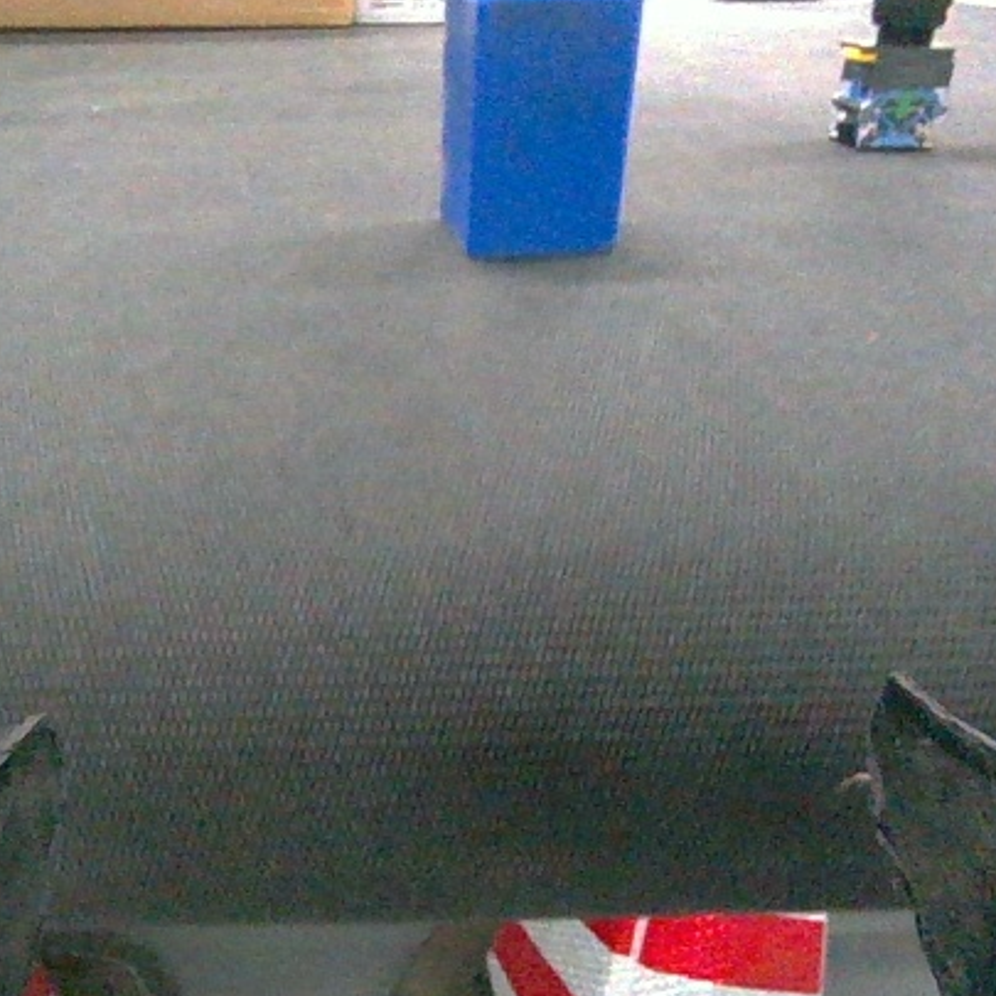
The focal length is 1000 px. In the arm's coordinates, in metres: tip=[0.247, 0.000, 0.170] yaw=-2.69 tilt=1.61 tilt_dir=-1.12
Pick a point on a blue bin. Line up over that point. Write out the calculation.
Blue bin: at (542, 38)
Where the gripper would land: (458, 875)
Offset right in the image ≈ 0.038 m
Offset up in the image ≈ 0.213 m
Image right, in the arm's axes = (cos(yaw), sin(yaw)) = (cos(-2.69), sin(-2.69)) = (-0.900, -0.436)
Image up, in the arm's axes = (-sin(yaw), cos(yaw)) = (0.436, -0.900)
Move = offset right * image right + offset up * image up = 0.038 * (-0.900, -0.436) + 0.213 * (0.436, -0.900) = (0.059, -0.208) m
Goal = tip + move = (0.247, 0.000) + (0.059, -0.208) = (0.306, -0.208) m
Distance to move = sqrt(0.059^2 + (-0.208)^2) = 0.216 m
Lined up before moving (within 0.02 m)? 0.216 >= 0.02, so no
